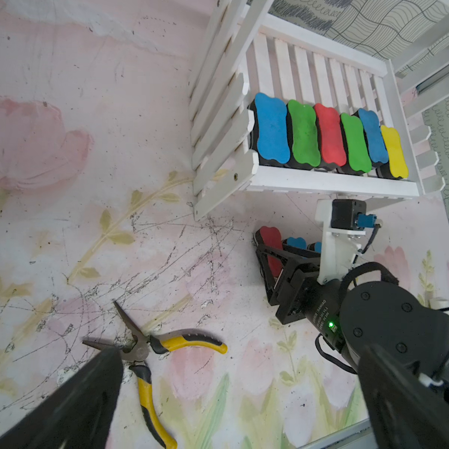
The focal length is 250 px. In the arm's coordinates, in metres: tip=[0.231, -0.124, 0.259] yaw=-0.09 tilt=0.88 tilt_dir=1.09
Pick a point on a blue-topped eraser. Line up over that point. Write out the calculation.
Blue-topped eraser: pixel (369, 117)
Where the gripper would land: (156, 326)
Error right in the picture ≈ 0.222 m
Error up in the picture ≈ 0.239 m
Picture right, in the arm's axes = (cos(yaw), sin(yaw)) = (cos(-0.09), sin(-0.09)) = (0.996, -0.090)
Picture up, in the arm's axes = (-sin(yaw), cos(yaw)) = (0.090, 0.996)
Move = error right · picture right + error up · picture up = 0.222 · (0.996, -0.090) + 0.239 · (0.090, 0.996) = (0.243, 0.218) m
Target = tip + move = (0.231, -0.124) + (0.243, 0.218) = (0.474, 0.094) m
Length of the move = √(0.243² + 0.218²) = 0.326 m
Lined up already (within 0.02 m)? 0.326 ≥ 0.02, so no
